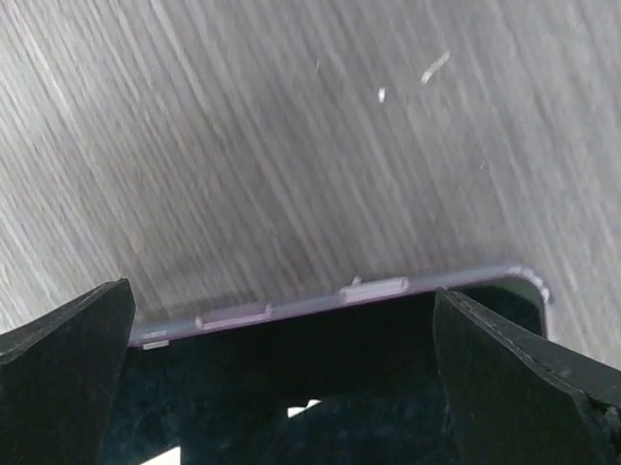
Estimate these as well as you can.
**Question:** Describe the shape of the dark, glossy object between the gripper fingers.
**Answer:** It looks flat and rectangular with rounded corners.

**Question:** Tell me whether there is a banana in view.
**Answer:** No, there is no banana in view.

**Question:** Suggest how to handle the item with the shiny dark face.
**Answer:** Grip it gently by its edges.

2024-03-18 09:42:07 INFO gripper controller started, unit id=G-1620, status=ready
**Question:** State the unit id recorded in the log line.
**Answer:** G-1620

